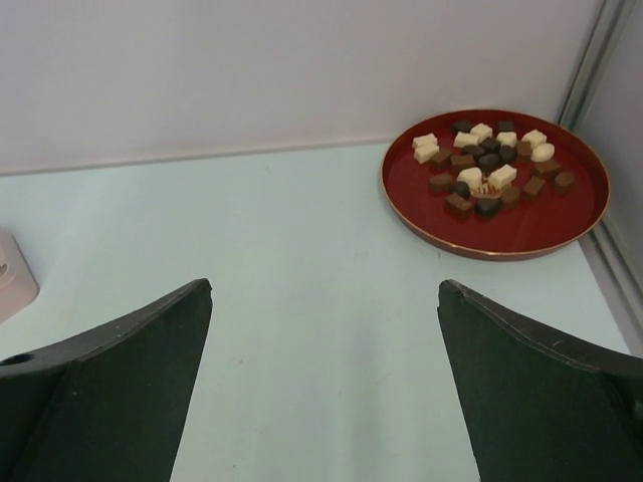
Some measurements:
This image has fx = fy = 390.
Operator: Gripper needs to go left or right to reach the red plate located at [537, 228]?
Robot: right
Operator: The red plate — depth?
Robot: roughly 500 millimetres
